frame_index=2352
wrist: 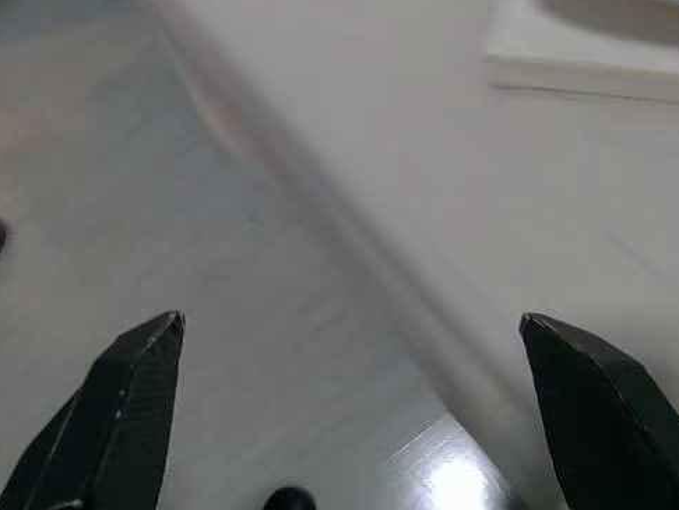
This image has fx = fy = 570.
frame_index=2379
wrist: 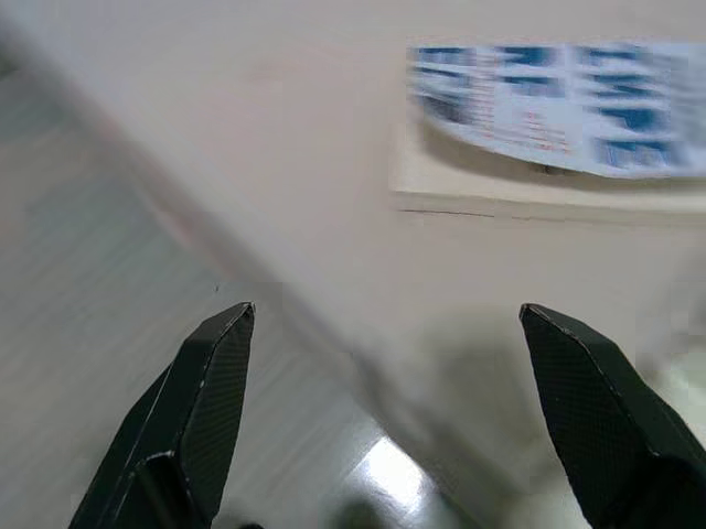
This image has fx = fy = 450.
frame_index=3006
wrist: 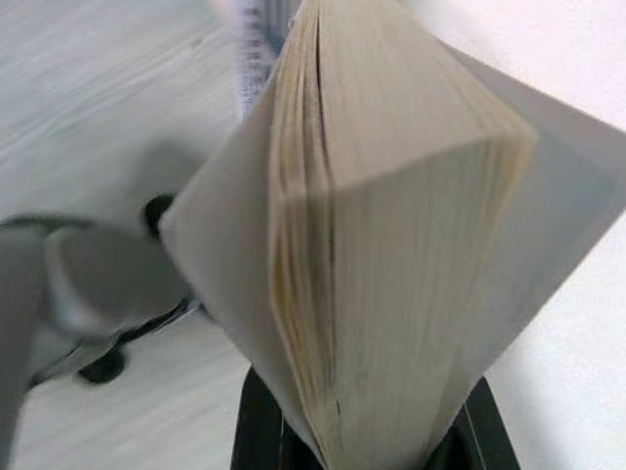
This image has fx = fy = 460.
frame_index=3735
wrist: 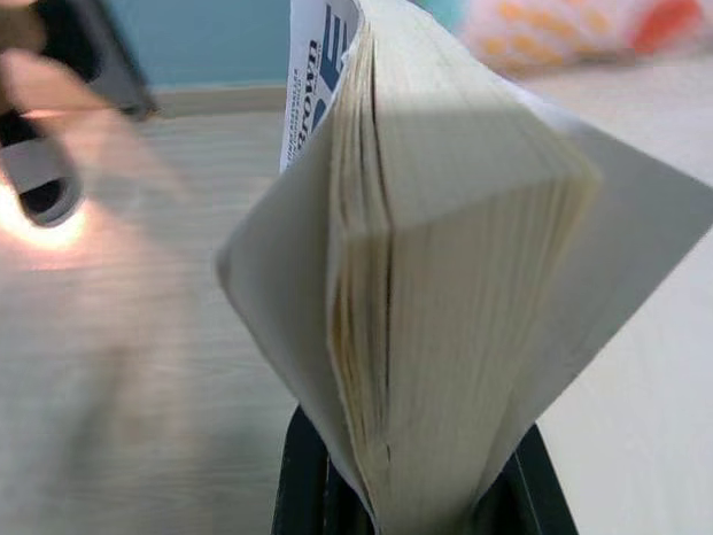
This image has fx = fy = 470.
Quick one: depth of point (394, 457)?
0.063 m
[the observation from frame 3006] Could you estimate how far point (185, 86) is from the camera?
0.604 m
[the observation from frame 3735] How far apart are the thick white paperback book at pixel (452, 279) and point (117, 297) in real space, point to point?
0.842 m
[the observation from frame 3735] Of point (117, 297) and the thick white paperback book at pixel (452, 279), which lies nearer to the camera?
the thick white paperback book at pixel (452, 279)
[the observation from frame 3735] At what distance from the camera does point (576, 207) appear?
0.063 m
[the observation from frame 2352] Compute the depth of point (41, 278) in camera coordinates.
0.943 m
